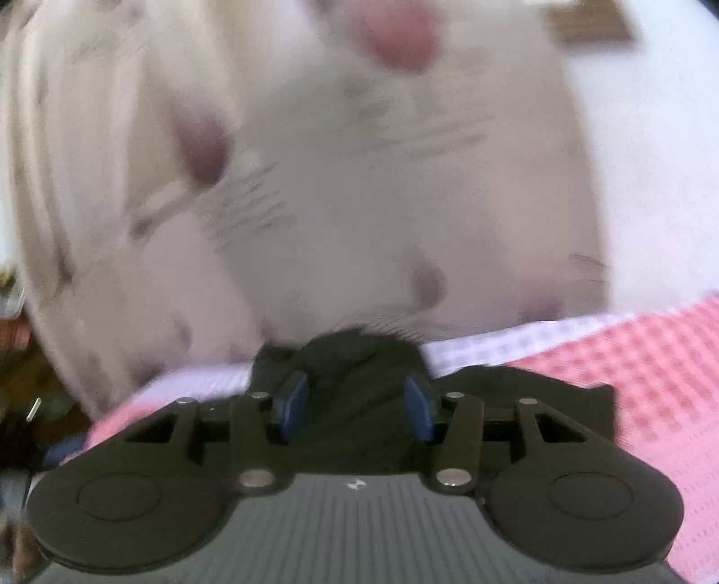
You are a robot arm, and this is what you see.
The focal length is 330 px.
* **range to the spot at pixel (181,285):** 21.9 inches
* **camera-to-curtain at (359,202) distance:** 15.2 inches
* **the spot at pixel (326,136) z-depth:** 14.2 inches
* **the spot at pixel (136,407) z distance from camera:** 23.6 inches
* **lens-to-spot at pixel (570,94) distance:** 9.7 inches
